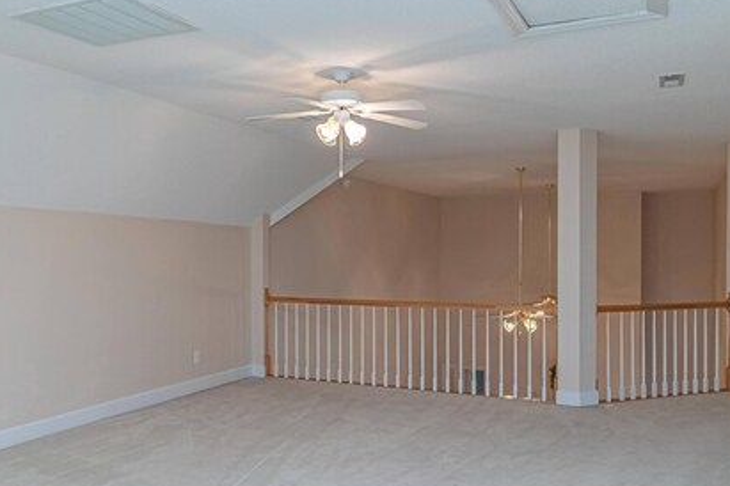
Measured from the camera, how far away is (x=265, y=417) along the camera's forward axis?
19.2ft

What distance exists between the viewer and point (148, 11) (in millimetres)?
3372

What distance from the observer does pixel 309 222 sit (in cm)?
873

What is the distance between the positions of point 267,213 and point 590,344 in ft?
11.8

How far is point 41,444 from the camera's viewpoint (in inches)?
193

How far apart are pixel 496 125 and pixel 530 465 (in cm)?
286

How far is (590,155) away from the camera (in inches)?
254

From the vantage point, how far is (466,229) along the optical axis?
40.8 feet

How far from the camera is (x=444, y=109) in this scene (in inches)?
216

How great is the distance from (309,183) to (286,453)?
389 centimetres

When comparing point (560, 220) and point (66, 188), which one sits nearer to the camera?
point (66, 188)

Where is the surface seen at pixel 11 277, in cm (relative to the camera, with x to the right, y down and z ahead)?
(-250, 24, 498)

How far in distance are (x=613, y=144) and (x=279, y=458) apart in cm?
455

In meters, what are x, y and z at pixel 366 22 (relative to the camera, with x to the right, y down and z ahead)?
(0.00, -1.07, 3.60)

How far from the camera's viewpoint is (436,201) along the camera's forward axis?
12.4 meters

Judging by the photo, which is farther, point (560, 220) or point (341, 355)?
point (341, 355)

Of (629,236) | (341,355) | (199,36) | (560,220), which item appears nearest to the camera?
(199,36)

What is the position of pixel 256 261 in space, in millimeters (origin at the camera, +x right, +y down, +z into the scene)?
(-1198, 208, 7930)

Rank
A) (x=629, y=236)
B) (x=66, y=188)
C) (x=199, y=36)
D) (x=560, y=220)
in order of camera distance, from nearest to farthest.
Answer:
(x=199, y=36) < (x=66, y=188) < (x=560, y=220) < (x=629, y=236)

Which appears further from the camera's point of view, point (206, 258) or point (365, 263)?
point (365, 263)

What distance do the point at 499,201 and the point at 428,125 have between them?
648 cm

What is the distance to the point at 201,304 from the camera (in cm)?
707

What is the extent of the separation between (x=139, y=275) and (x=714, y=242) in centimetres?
841
